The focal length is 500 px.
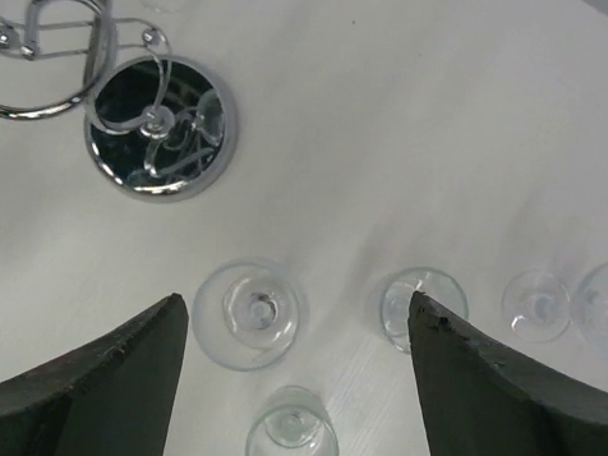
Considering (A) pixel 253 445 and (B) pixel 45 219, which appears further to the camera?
(B) pixel 45 219

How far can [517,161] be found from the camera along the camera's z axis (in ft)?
1.661

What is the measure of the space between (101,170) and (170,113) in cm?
8.6

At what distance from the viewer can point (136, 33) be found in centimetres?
51.5

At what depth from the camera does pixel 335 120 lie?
1.666 ft

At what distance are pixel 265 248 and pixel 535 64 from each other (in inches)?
13.45

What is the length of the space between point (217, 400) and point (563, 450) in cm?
44.3

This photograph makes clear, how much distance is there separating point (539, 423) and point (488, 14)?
552 millimetres

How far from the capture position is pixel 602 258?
494 millimetres

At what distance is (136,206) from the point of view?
49.0 centimetres

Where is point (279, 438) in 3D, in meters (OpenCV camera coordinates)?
(-0.018, 0.154, 0.362)

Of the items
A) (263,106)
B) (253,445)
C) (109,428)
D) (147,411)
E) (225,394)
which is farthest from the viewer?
(263,106)

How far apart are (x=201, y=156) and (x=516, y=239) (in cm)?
32.1

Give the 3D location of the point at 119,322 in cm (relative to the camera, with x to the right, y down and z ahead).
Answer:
(-17.5, 9.0, 47.4)

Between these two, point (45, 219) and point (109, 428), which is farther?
point (45, 219)

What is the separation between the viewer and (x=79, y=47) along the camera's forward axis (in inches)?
20.13

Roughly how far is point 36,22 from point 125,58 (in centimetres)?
9.9

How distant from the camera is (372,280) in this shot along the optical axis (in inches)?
19.13

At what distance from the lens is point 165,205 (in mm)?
491

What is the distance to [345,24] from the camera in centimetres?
52.2

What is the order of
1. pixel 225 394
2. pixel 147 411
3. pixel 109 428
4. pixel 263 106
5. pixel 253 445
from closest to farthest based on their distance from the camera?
pixel 109 428 → pixel 147 411 → pixel 253 445 → pixel 225 394 → pixel 263 106

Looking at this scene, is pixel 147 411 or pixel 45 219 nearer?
pixel 147 411

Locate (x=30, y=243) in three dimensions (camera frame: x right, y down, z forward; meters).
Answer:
(-0.264, 0.015, 0.482)
